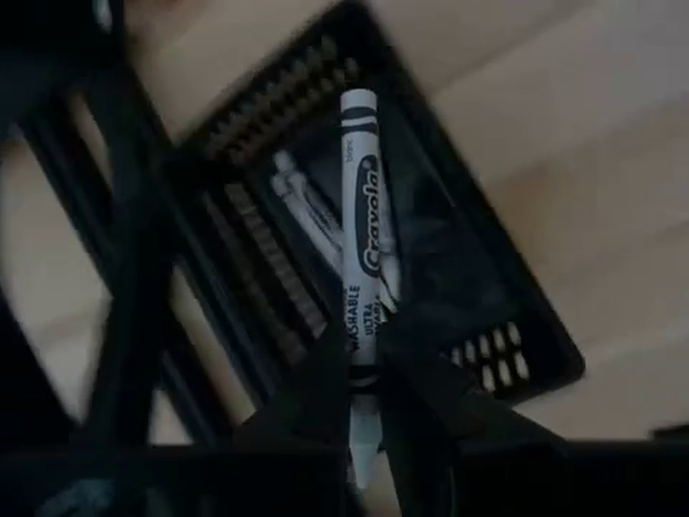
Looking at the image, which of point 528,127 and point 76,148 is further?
point 76,148

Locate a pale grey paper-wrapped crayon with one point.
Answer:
[361, 216]

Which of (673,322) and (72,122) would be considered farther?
(72,122)

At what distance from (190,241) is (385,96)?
0.345 feet

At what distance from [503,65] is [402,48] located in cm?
4.3

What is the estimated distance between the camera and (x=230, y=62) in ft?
0.754

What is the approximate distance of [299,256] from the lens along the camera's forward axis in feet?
0.753

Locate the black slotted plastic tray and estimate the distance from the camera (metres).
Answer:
(494, 273), 0.177 metres

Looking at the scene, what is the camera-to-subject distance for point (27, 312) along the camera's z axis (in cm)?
31.9

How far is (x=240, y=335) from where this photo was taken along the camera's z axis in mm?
213

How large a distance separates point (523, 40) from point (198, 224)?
0.157 meters

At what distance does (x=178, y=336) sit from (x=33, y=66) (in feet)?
0.547

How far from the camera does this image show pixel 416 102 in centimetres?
16.2

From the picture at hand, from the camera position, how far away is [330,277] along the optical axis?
22.7cm

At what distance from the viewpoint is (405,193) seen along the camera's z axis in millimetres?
189

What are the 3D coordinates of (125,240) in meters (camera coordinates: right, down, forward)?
(-0.101, -0.008, 0.209)

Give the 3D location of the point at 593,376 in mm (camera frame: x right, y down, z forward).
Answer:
(114, 55, 217)

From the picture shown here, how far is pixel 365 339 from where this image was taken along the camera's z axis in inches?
3.68

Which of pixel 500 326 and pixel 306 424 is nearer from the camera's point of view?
pixel 306 424
